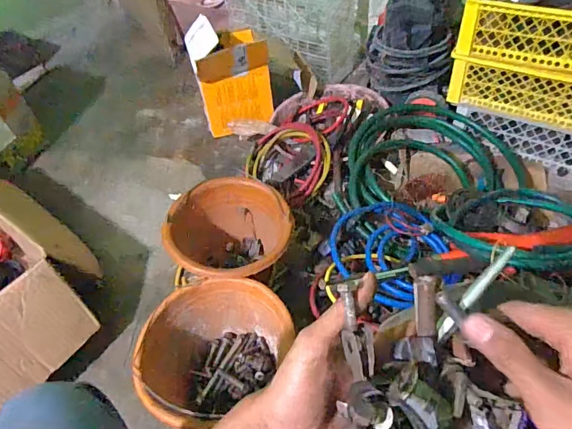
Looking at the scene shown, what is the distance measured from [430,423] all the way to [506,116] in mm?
970

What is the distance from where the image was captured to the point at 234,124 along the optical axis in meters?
1.166

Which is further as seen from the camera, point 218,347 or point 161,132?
point 161,132

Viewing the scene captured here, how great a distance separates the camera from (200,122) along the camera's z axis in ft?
4.350

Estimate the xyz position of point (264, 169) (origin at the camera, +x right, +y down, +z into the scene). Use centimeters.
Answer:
(-5.7, -12.2, 114.9)

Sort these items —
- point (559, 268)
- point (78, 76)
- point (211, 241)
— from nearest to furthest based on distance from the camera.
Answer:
point (559, 268)
point (211, 241)
point (78, 76)

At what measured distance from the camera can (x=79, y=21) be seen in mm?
1741

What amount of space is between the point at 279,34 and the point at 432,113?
58.2cm

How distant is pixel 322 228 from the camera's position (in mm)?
1022

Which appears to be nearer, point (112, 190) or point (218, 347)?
point (218, 347)

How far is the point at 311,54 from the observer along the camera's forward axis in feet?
4.365

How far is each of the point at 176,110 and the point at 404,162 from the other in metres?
0.728

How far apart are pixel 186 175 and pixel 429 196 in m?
0.643

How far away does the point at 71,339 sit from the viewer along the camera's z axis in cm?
80.8

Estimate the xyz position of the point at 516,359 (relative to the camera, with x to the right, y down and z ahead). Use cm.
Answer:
(13.0, 8.1, 24.9)

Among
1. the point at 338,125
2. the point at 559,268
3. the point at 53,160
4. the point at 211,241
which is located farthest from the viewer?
the point at 53,160

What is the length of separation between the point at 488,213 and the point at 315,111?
0.573m

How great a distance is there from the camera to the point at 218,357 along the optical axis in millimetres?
833

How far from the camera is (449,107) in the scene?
1089 millimetres

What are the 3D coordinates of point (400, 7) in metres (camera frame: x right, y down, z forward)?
(0.278, -0.506, 1.020)

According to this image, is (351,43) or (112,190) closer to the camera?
(112,190)

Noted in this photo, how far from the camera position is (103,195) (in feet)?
3.838

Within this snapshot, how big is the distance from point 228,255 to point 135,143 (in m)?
0.558
